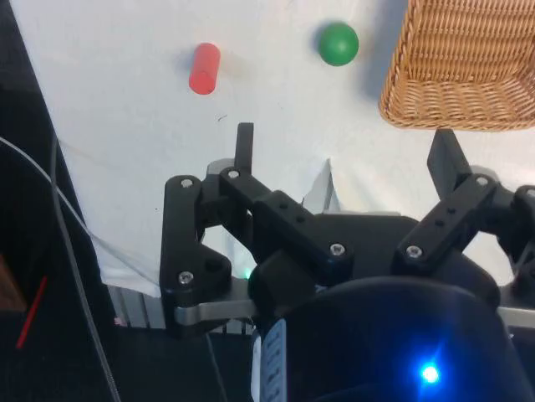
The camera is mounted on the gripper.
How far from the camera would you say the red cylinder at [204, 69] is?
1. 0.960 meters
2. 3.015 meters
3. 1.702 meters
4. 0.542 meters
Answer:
4. 0.542 meters
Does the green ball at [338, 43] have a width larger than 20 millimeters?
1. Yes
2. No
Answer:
1. Yes
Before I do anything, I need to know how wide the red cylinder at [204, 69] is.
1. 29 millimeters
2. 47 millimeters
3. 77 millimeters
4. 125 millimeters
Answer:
1. 29 millimeters
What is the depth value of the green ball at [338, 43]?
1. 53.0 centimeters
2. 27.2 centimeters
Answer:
1. 53.0 centimeters
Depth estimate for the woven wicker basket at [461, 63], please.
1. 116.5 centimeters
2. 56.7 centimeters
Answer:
2. 56.7 centimeters
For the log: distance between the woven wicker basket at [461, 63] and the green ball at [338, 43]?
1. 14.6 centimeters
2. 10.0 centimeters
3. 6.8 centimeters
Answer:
1. 14.6 centimeters
